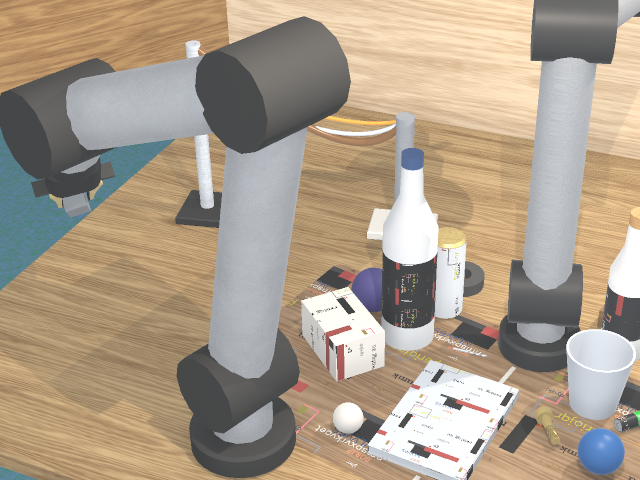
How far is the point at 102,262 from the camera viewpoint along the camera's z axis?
178.7 centimetres

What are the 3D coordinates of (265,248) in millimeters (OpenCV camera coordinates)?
(-58, 9, 1179)

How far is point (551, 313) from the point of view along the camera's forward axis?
4.896ft

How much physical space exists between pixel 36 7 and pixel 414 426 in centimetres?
286.3

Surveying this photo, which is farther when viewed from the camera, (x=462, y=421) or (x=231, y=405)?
(x=462, y=421)

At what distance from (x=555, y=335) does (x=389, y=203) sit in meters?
0.481

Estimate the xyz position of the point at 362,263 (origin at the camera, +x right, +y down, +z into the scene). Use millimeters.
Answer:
(68, 38, 1769)

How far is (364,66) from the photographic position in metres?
2.171

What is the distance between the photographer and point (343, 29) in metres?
2.148

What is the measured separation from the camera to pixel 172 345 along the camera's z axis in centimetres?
160.5

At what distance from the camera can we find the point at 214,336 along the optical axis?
4.253 ft

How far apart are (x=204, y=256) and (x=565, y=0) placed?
753 millimetres

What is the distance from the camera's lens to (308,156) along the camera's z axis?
2065mm

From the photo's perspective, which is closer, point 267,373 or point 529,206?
point 267,373

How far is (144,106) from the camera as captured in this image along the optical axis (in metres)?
1.123

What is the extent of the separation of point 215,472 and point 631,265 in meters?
0.608

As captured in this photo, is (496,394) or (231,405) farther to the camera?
(496,394)
